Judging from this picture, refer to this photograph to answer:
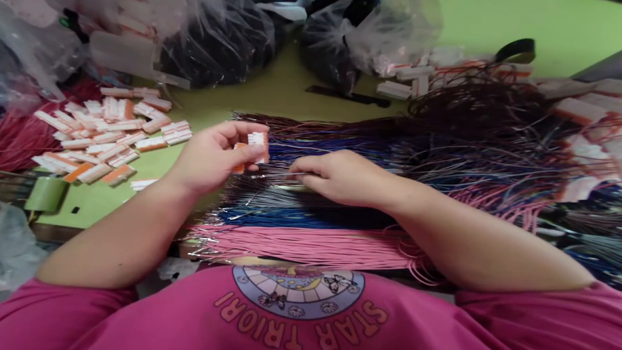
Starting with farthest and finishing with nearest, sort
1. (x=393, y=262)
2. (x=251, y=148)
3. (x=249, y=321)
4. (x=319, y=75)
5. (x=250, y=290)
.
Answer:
1. (x=319, y=75)
2. (x=393, y=262)
3. (x=251, y=148)
4. (x=250, y=290)
5. (x=249, y=321)

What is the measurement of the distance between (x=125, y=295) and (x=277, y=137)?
344 millimetres

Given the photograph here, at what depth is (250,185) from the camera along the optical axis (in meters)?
0.299

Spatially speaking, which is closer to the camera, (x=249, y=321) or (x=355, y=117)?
(x=249, y=321)

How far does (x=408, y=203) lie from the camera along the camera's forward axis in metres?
0.222

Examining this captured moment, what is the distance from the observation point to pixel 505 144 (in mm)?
299

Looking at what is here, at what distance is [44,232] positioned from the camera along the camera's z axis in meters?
0.233

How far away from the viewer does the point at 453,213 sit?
8.79 inches

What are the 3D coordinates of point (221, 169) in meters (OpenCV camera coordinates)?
(-0.093, -0.008, 0.209)

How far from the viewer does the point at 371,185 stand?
22.2 centimetres

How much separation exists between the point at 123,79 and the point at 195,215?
0.343 m

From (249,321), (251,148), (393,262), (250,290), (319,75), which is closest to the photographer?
(249,321)

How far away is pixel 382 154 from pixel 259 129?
0.210m

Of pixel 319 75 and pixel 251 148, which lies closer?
pixel 251 148

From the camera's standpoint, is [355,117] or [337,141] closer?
[337,141]

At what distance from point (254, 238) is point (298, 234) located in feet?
0.203

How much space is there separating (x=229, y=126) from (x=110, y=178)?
224 mm

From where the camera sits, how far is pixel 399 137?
37.3 centimetres

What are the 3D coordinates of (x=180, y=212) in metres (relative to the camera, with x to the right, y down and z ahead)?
(-0.145, 0.054, 0.210)

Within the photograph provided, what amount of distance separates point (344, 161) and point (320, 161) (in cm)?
2.3

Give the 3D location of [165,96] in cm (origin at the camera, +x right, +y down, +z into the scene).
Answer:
(-25.2, -18.2, 35.0)

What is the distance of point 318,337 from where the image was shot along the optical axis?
152 millimetres

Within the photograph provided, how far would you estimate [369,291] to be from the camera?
0.193 metres
